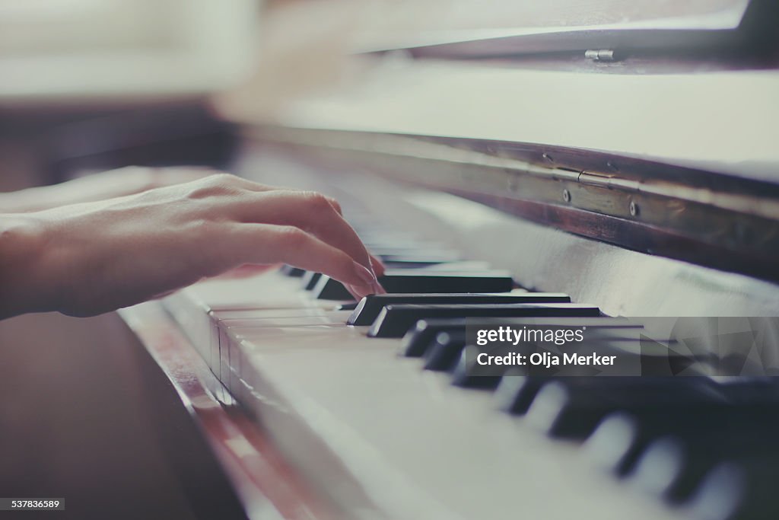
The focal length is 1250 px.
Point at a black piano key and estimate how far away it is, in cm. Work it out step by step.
Position in the image: (438, 326)
Endpoints: (405, 335), (639, 326)
Apparent size = √((639 - 405)² + (335 - 326)²) = 234 px
Real size ≈ 8.5 cm
Distance = focal length × real size / apparent size = 1250 × 8.5 / 234 = 45.4 cm
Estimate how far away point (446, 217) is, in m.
0.678
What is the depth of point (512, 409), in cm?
38.8
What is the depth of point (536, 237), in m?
0.582
